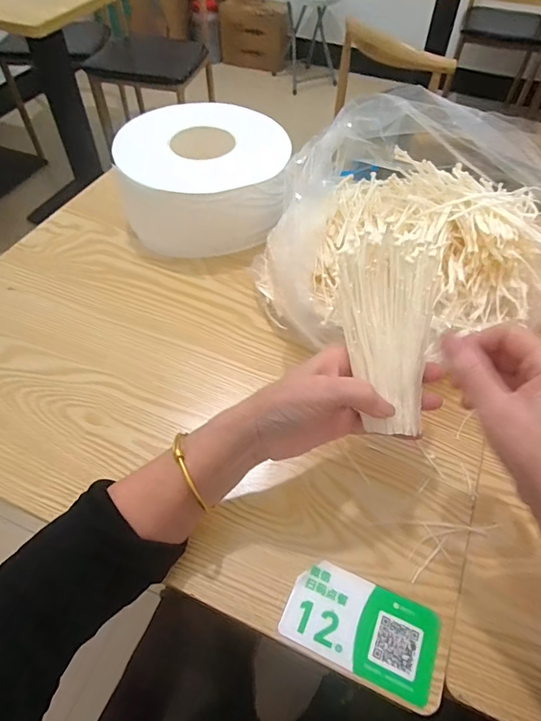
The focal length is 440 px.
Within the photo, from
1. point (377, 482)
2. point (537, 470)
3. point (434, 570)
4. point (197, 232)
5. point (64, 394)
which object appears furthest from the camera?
point (197, 232)

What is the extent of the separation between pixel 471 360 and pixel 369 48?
1411 millimetres

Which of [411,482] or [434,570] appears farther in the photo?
[411,482]

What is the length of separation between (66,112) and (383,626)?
186.2 centimetres

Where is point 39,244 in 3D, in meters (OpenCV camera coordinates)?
(-0.301, -0.152, 0.585)

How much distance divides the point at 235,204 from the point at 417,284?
0.947 feet

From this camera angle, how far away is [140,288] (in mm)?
534

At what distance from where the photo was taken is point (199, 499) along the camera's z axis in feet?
1.030

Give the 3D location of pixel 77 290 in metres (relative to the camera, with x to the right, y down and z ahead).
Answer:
(-0.227, -0.082, 0.527)

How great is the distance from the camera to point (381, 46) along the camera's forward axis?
1.238 m

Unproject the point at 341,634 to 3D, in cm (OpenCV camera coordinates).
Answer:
(5.1, 19.9, 31.9)

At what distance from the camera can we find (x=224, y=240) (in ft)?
1.826

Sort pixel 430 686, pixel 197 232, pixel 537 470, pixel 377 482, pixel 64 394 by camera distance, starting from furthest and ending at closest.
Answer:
pixel 197 232 > pixel 64 394 > pixel 377 482 > pixel 430 686 > pixel 537 470

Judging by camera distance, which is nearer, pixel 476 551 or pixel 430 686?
pixel 430 686

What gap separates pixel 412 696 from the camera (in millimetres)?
297

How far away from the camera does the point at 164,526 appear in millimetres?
311

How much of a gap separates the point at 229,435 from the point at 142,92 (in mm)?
2182

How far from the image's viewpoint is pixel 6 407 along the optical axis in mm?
429

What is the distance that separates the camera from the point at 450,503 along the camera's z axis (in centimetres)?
37.8

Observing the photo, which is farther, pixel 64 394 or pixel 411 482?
pixel 64 394

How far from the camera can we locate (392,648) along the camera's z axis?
314 millimetres

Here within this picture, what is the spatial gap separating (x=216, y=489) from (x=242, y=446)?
0.041m

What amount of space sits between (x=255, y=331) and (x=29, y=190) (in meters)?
2.074
